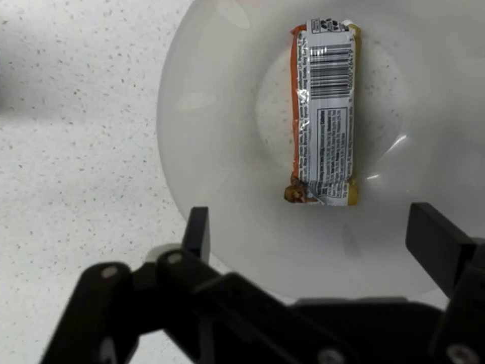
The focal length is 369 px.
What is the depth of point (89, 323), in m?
0.086
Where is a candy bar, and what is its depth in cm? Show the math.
Position in the image: (327, 112)
Edges: (291, 110), (353, 113)
Apparent span = √((353 − 291)² + (113 − 110)²) = 62 px
Real span ≈ 3.8 cm
Depth = focal length × real span ÷ apparent span = 369 × 3.8 ÷ 62 = 22.6 cm
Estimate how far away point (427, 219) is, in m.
0.143
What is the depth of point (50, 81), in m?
0.273
